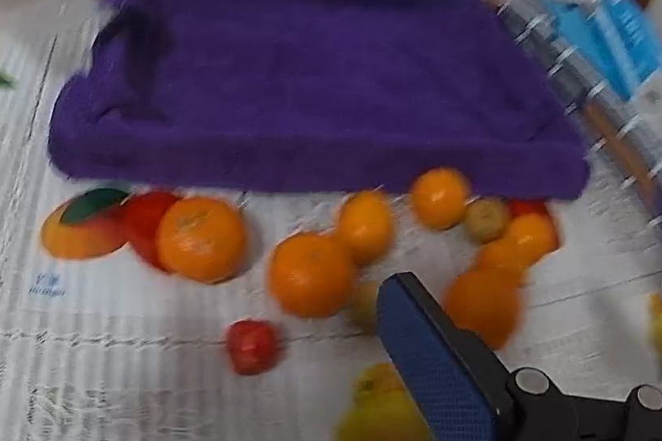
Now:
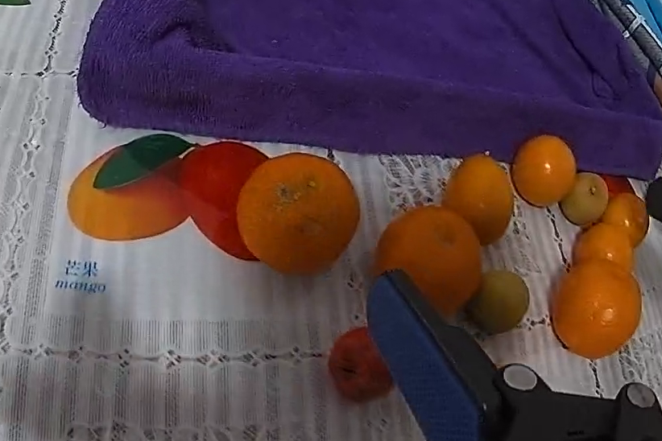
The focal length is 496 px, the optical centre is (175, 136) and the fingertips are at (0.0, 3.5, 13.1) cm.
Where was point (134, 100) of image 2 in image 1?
[86, 162]
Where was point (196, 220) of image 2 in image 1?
[133, 245]
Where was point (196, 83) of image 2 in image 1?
[131, 149]
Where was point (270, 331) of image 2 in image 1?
[181, 324]
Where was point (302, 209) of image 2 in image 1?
[196, 237]
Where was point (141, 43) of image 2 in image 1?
[88, 120]
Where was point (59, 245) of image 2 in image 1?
[33, 263]
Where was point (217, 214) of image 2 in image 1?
[147, 241]
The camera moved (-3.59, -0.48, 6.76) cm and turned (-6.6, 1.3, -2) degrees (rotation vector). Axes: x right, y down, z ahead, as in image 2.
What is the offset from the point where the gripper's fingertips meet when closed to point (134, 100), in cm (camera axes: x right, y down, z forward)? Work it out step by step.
In image 1: (86, 162)
Lens distortion: small
With the camera's turn undone = (86, 162) rotated by (6.6, -1.3, 2) degrees = (74, 101)
Parallax in x = 74 - 134 = -60 px
Pixels from centre = 74 - 175 = -101 px
Depth = (focal length × move right - pixels from centre × move ahead) / parallax = (496 × (-3.59) - (-101) × 6.76) / (-60) = (-1780.64 - (-682.76)) / (-60) = -1097.88 / (-60) = 18.3 cm
Right of the camera = (x - centre x) × depth / focal length = (134 - 175) × 18.3 / 496 = -1.5 cm
Down from the camera = (y - centre y) × depth / focal length = (100 - 136) × 18.3 / 496 = -1.3 cm
Offset = (right, down, depth) - fingertips = (-1.5, -1.3, 18.3) - (0.0, 3.5, 13.1) = (-1.5, -4.8, 5.2) cm
Between the fingers? no
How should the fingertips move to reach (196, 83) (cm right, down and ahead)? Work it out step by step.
In image 1: (131, 149)
Lens distortion: small
With the camera's turn undone = (131, 149) rotated by (6.6, -1.3, 2) degrees = (120, 90)
Parallax in x = 120 - 196 = -76 px
Pixels from centre = 120 - 175 = -55 px
Depth = (focal length × move right - pixels from centre × move ahead) / parallax = (496 × (-3.59) - (-55) × 6.76) / (-76) = (-1780.64 - (-371.8)) / (-76) = -1408.84 / (-76) = 18.5 cm
Right of the camera = (x - centre x) × depth / focal length = (196 - 175) × 18.5 / 496 = 0.8 cm
Down from the camera = (y - centre y) × depth / focal length = (83 - 136) × 18.5 / 496 = -2.0 cm
Offset = (right, down, depth) - fingertips = (0.8, -2.0, 18.5) - (0.0, 3.5, 13.1) = (0.8, -5.5, 5.4) cm
Between the fingers? no
